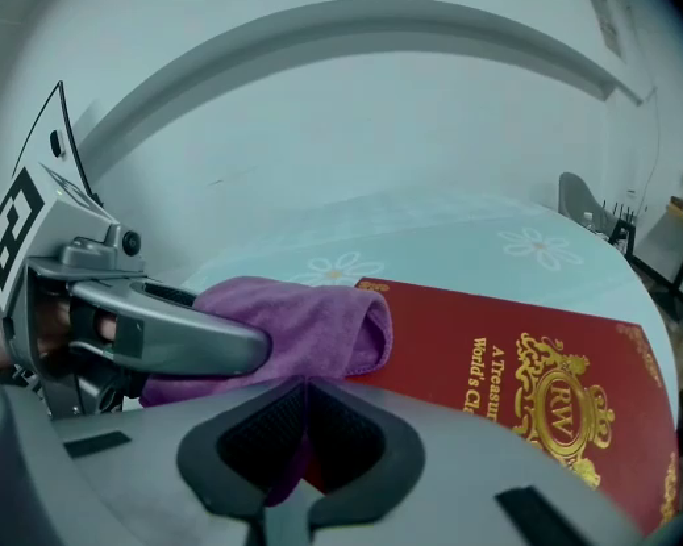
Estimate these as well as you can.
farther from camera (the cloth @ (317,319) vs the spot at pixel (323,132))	the spot at pixel (323,132)
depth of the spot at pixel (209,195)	27.7 inches
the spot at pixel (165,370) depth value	2.4 inches
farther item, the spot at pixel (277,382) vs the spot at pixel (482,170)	the spot at pixel (482,170)
